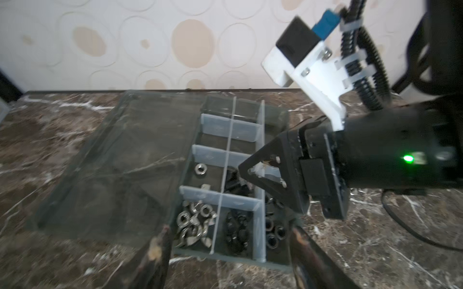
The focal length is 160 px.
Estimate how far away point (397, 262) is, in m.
0.274
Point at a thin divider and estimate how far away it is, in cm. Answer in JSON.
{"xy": [229, 141], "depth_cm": 30.3}
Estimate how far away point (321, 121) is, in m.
0.137
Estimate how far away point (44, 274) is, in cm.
21.3
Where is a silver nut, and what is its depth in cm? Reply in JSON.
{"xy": [201, 167], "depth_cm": 32.2}
